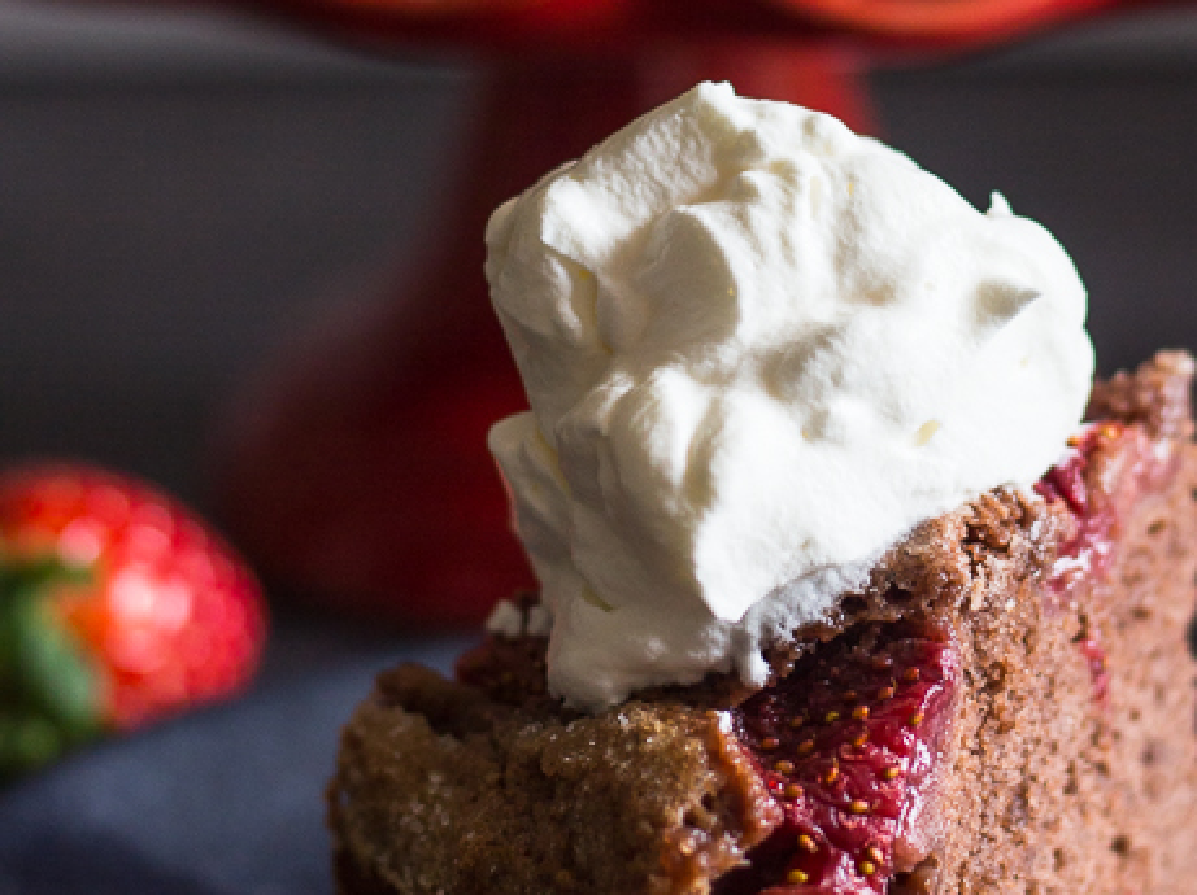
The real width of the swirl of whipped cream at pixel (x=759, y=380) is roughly 50 mm.
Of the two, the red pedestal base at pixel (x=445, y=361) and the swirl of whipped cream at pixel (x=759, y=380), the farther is the red pedestal base.
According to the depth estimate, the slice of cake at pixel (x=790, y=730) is 328 mm from the camera.
